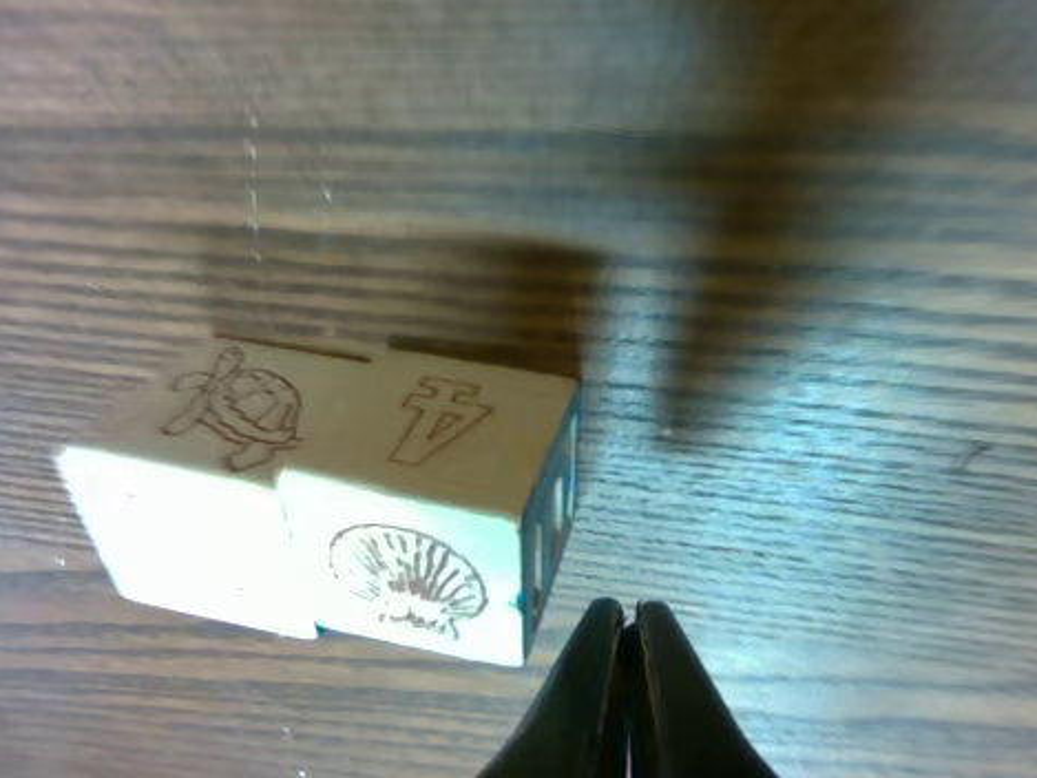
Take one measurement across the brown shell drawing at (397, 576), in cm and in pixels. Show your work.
True size: about 2.1 cm
Endpoints: (329, 559), (486, 598)
Apparent size = sqrt((486 - 329)^2 + (598 - 559)^2) = 162 px
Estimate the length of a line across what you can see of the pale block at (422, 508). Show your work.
True size: about 4.0 cm
Endpoints: (399, 641), (450, 358)
Apparent size = sqrt((450 - 399)^2 + (641 - 358)^2) = 288 px
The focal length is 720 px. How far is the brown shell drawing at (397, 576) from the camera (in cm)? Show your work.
Depth = focal length * true size / apparent size = 720 * 2.1 / 162 = 9.3 cm
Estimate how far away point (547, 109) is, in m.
0.085
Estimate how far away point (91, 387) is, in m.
0.125
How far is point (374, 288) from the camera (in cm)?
10.3
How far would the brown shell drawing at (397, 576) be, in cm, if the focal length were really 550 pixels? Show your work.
Depth = focal length * true size / apparent size = 550 * 2.1 / 162 = 7.1 cm
